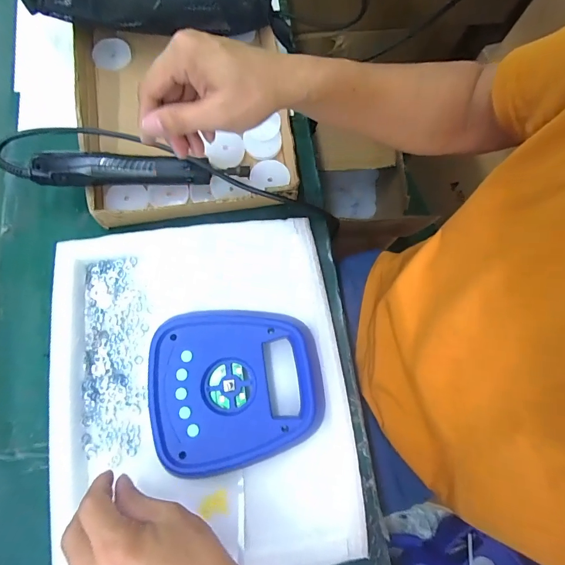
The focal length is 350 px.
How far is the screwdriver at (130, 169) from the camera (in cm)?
43.2
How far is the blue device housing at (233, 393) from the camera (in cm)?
36.5
